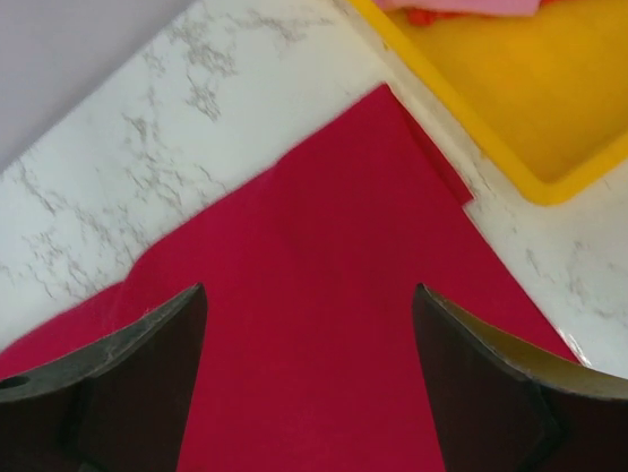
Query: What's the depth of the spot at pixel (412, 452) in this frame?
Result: 32.1 cm
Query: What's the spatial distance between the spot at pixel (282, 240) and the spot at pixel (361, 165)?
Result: 9.3 cm
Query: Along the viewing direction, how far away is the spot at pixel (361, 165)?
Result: 36.7 cm
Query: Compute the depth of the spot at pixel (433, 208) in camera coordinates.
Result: 33.9 cm
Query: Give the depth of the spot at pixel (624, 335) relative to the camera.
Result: 28.5 cm
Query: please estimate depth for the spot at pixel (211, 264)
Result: 40.6 cm
